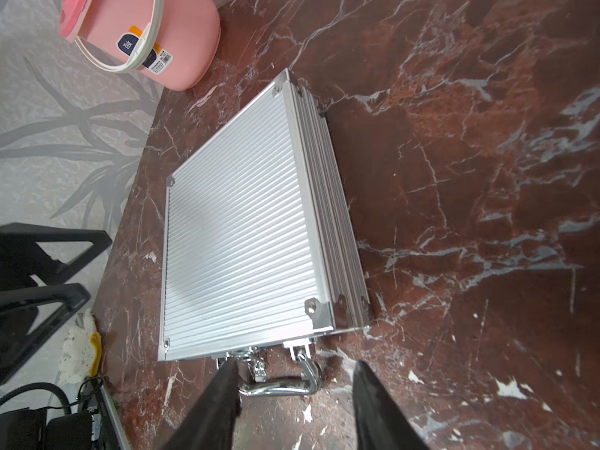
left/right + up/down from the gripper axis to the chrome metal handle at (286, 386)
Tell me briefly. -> Move the gripper 1 centimetre left and 13 centimetres down.
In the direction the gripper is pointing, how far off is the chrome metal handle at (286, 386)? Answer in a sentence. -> Measured along the approach axis, the fingertips are short of the chrome metal handle at (286, 386) by 8 centimetres.
